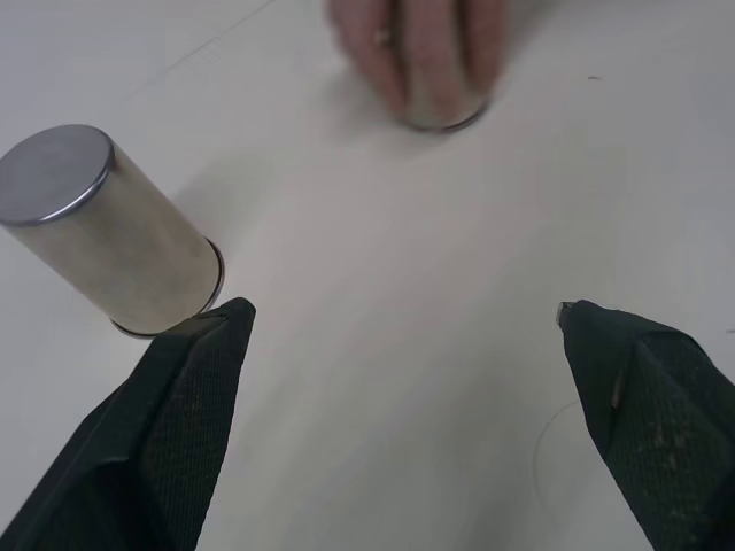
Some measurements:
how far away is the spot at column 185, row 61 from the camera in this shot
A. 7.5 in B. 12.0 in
B

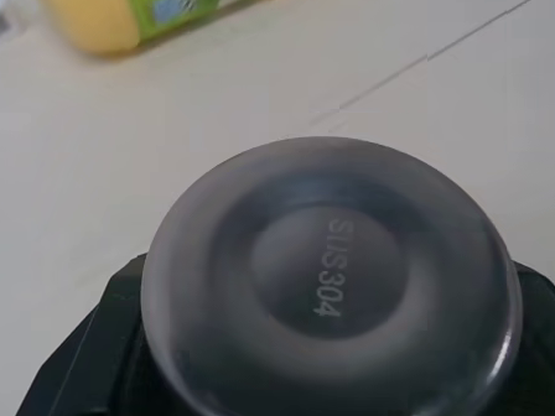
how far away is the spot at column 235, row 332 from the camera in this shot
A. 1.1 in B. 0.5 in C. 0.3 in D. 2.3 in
D

